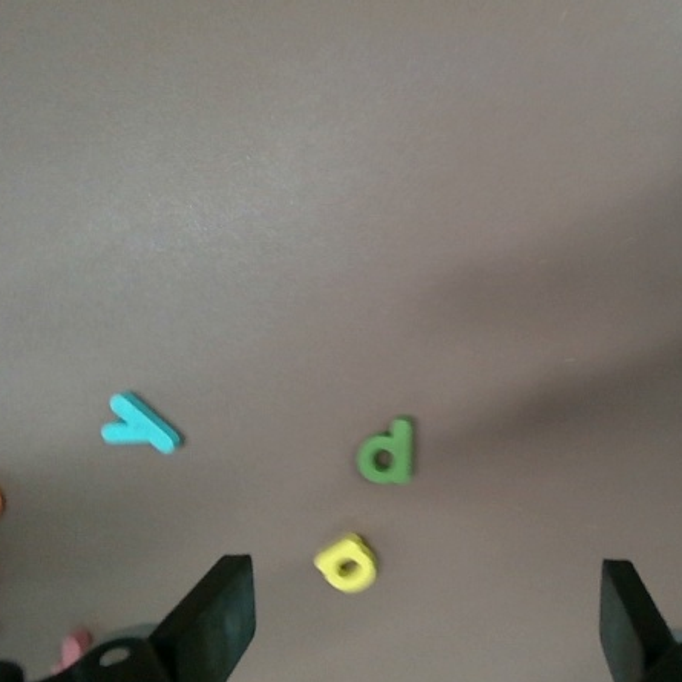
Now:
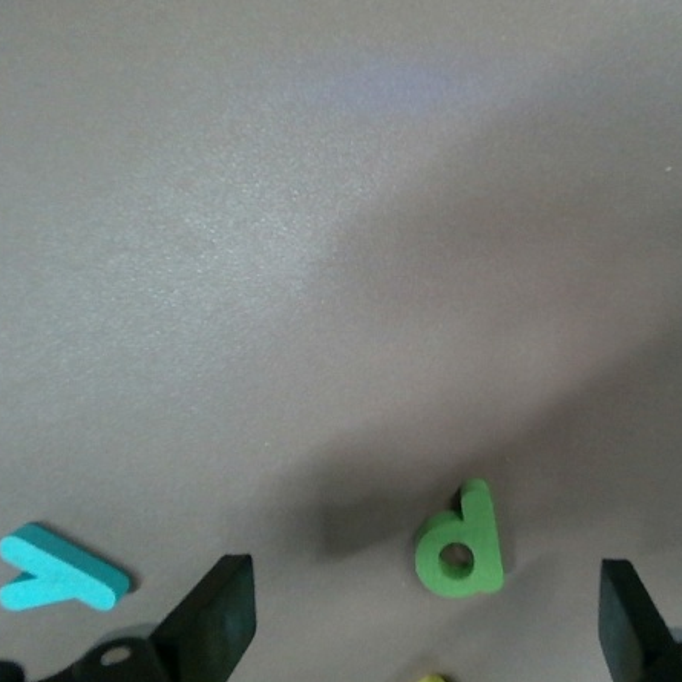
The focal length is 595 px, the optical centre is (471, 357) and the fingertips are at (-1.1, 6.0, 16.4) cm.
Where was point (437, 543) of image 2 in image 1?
[372, 447]
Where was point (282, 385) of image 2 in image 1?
[301, 338]
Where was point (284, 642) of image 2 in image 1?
[265, 495]
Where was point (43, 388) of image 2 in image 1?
[157, 310]
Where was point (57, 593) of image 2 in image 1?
[138, 435]
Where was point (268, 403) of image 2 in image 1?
[290, 347]
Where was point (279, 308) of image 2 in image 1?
[311, 292]
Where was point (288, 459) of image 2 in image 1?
[294, 382]
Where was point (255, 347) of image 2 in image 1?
[290, 311]
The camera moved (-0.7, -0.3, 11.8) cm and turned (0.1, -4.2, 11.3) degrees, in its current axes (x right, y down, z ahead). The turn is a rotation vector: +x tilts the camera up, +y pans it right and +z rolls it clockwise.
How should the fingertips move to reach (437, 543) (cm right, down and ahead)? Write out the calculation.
Match in image 1: (372, 447)
Lens distortion: small
With the camera's turn undone = (372, 447) rotated by (-0.1, 4.2, -11.3) degrees = (435, 461)
Parallax in y = 461 - 543 = -82 px
Pixels from centre = 461 - 357 = 104 px
Depth = (focal length * move down - pixels from centre * move ahead) / parallax = (595 * (-0.3) - 104 * 11.8) / (-82) = (-178.5 - 1227.2) / (-82) = -1405.7 / (-82) = 17.1 cm
Right of the camera = (x - centre x) * depth / focal length = (437 - 471) * 17.1 / 595 = -1.0 cm
Down from the camera = (y - centre y) * depth / focal length = (543 - 357) * 17.1 / 595 = 5.3 cm
Offset = (right, down, depth) - fingertips = (-1.0, 5.3, 17.1) - (-1.1, 6.0, 16.4) = (0.1, -0.7, 0.7) cm
Between the fingers? maybe
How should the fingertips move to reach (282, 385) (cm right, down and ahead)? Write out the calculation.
Match in image 1: (301, 338)
Lens distortion: small
With the camera's turn undone = (301, 338) rotated by (-0.1, 4.2, -11.3) degrees = (347, 368)
Parallax in x = 347 - 282 = 65 px
Pixels from centre = 347 - 471 = -124 px
Depth = (focal length * move right - pixels from centre * move ahead) / parallax = (595 * (-0.7) - (-124) * 11.8) / 65 = (-416.5 - (-1463.2)) / 65 = 1046.7 / 65 = 16.1 cm
Right of the camera = (x - centre x) * depth / focal length = (282 - 471) * 16.1 / 595 = -5.1 cm
Down from the camera = (y - centre y) * depth / focal length = (385 - 357) * 16.1 / 595 = 0.8 cm
Offset = (right, down, depth) - fingertips = (-5.1, 0.8, 16.1) - (-1.1, 6.0, 16.4) = (-4.0, -5.2, -0.3) cm
Between the fingers? no
